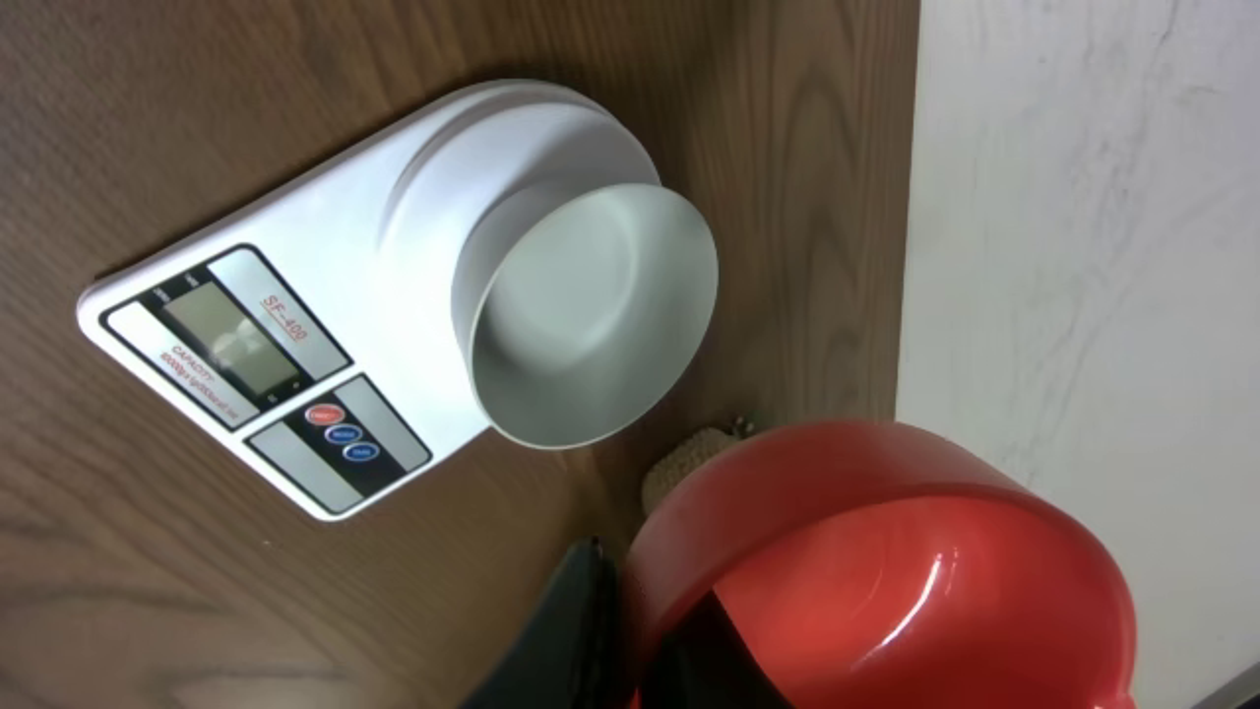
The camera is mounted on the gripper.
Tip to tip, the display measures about 4.9 centimetres.
